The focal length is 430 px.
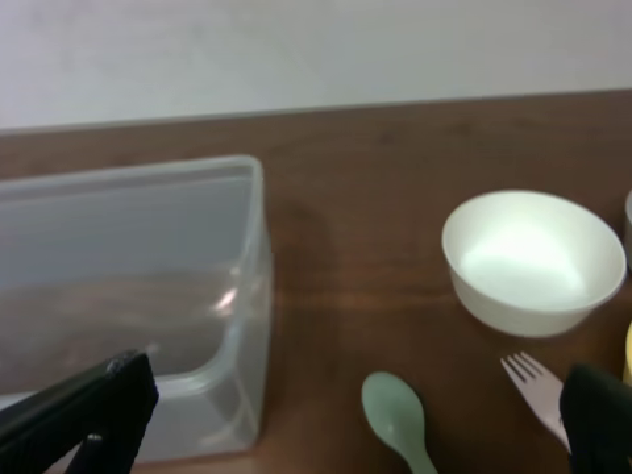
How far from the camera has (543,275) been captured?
31.7 centimetres

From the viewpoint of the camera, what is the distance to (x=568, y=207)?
309 millimetres

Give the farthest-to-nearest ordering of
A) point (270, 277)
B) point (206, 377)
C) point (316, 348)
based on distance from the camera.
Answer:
point (270, 277), point (316, 348), point (206, 377)

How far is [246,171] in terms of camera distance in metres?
0.297

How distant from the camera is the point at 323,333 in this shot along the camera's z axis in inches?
12.26

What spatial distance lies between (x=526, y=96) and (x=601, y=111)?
3.59 inches

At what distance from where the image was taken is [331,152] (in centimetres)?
49.6

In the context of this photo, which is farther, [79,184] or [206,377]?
[79,184]

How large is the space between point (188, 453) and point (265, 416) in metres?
0.047

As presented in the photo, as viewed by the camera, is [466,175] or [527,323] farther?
[466,175]

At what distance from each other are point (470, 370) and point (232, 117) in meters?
0.461

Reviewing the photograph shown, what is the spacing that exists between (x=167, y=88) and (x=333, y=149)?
246mm

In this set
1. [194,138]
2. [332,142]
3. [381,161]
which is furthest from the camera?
[194,138]

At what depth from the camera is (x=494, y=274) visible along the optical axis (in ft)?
1.066

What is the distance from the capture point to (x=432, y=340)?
0.293 metres

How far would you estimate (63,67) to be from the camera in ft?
1.877

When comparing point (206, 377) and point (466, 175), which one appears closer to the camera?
point (206, 377)

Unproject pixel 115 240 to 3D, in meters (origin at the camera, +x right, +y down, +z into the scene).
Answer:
(-0.155, 0.002, 0.345)

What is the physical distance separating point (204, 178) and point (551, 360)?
26.2 cm

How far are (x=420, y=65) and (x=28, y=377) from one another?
1.653 feet

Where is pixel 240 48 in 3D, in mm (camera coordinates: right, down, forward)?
(-91, -231, 530)

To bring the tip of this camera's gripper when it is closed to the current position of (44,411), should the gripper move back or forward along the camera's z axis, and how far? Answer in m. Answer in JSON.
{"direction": "back", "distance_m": 0.021}

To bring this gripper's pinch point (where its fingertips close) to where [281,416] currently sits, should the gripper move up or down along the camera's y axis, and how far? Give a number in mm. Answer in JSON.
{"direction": "down", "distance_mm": 78}

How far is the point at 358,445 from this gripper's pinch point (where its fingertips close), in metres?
0.178

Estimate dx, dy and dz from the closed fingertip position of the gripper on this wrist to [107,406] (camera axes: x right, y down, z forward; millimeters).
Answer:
(-48, -2, -10)

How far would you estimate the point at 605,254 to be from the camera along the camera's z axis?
28.4cm

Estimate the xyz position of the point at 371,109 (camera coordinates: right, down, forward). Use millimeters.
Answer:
(75, -168, 558)
